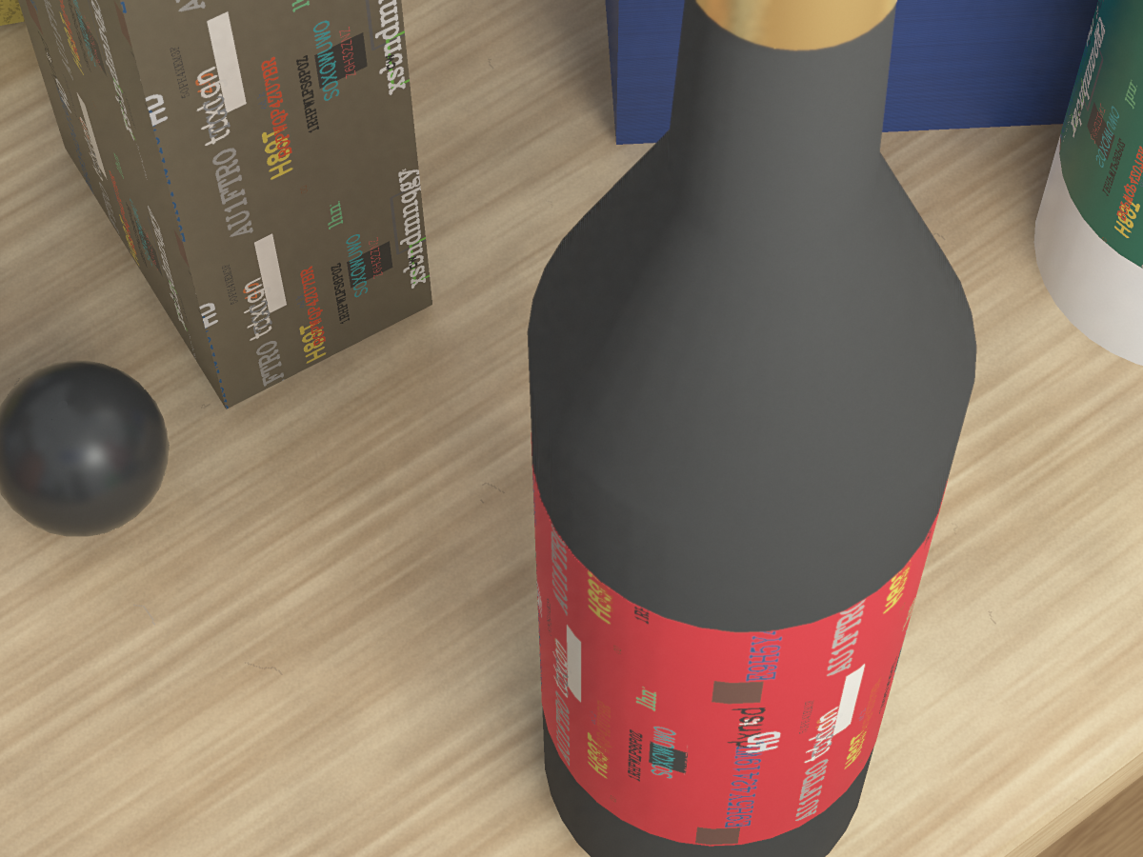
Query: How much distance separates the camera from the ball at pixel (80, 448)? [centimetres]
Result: 57.2
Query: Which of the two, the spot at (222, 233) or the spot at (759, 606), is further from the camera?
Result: spot at (222, 233)
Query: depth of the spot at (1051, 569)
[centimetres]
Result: 60.0
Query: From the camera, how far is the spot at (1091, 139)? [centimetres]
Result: 58.2
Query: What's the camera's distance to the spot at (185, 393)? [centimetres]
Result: 62.5
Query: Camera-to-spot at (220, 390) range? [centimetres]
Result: 61.5
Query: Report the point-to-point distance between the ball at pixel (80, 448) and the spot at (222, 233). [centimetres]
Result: 6.1
